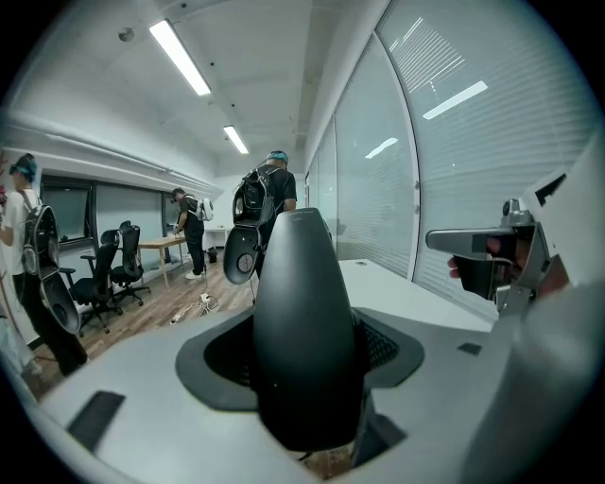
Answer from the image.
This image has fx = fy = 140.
Operator: Checking: how far is point (306,162) from point (220,252), in m?
Robot: Just about 3.93 m.
Operator: Please tell me whether point (238,214) or point (220,252) is farther from the camera.
Robot: Looks like point (220,252).
Operator: What's the as-the-crow-flies distance from point (238,214) to point (320,117), in m?
Robot: About 2.38 m apart.
Operator: camera to point (384,293) distance pls
Report lengths in m.
Robot: About 0.48 m.
